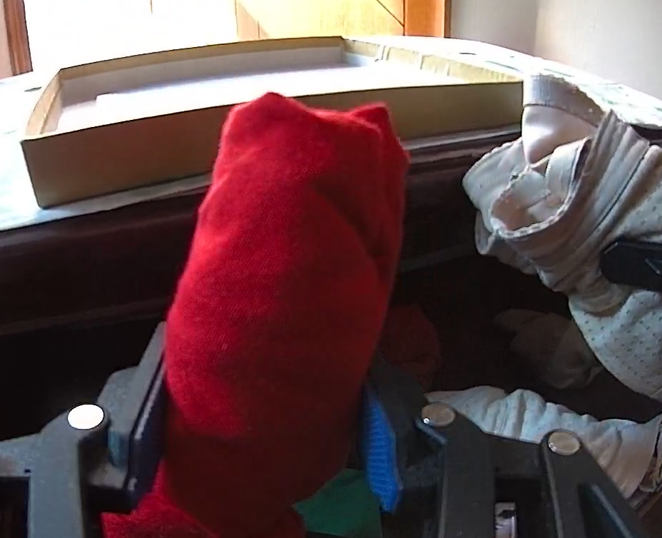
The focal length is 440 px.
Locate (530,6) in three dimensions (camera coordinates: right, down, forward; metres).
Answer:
(0.419, -0.494, 0.686)

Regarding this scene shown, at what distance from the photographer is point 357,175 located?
75 mm

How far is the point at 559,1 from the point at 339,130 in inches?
34.30

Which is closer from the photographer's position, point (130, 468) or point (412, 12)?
point (130, 468)

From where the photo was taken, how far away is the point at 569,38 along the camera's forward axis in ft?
2.209

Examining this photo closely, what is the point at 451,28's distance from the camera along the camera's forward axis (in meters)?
0.796

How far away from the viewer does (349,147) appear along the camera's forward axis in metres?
0.074

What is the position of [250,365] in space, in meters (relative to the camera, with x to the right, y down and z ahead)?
(-0.013, 0.016, 0.068)

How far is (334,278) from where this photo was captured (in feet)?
0.238

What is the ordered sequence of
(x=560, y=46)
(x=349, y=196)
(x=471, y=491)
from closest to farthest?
(x=471, y=491) → (x=349, y=196) → (x=560, y=46)

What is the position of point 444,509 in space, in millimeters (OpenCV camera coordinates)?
(16, 32, 51)

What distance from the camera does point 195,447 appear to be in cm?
6.9

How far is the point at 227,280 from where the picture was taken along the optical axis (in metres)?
0.069

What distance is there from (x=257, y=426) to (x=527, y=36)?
2.992 ft

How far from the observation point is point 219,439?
68 millimetres

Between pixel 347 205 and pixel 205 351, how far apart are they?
3.4 cm

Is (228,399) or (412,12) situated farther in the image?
(412,12)

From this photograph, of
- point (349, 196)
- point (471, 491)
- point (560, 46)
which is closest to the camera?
point (471, 491)

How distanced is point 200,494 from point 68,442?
0.027 metres

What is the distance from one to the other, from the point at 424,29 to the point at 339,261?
0.880 metres

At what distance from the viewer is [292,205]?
0.070 meters

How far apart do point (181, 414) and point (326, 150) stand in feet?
0.169
